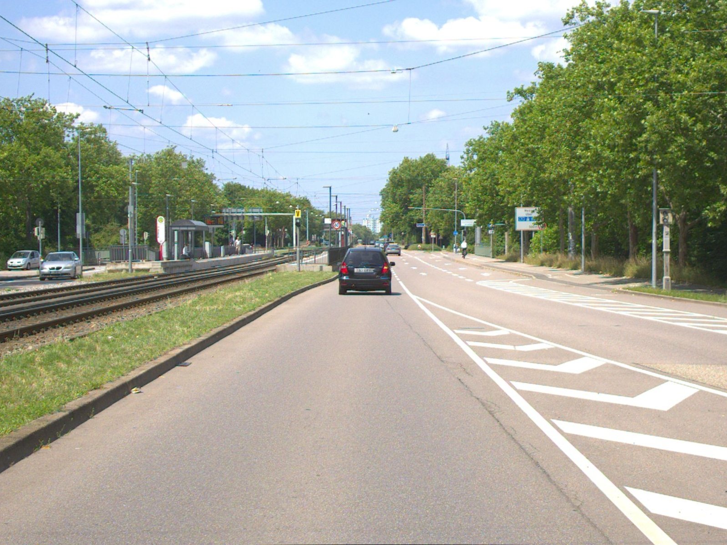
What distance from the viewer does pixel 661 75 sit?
178ft

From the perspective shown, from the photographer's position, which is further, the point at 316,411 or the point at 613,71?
the point at 613,71

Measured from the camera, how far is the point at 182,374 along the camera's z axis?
61.5 ft

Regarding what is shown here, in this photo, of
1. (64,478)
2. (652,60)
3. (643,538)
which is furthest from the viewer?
(652,60)

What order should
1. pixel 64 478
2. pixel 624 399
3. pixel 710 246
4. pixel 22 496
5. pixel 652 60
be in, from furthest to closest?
pixel 710 246
pixel 652 60
pixel 624 399
pixel 64 478
pixel 22 496

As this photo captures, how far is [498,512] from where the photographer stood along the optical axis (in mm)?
9121

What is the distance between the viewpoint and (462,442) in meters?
12.5

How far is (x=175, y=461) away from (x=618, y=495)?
3.29 metres

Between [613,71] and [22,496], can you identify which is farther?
[613,71]

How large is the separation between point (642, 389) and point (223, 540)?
9.95 metres

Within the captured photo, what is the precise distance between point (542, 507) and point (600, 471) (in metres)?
1.67

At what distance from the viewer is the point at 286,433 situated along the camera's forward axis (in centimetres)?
1300

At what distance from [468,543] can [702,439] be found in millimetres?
5217

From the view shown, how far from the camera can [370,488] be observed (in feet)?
32.5

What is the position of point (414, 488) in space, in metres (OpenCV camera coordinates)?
(0.33, 1.39, 10.05)

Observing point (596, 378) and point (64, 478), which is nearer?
point (64, 478)

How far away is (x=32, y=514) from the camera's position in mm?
8884

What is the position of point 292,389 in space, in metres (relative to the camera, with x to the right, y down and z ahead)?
(-0.76, 1.27, 16.90)

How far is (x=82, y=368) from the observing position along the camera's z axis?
17.7 meters

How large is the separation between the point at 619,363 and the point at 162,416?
9053 mm

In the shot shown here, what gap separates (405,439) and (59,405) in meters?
2.98

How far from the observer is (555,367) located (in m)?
20.4

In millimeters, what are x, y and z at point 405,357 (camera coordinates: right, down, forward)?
(586, 1184, 21932)
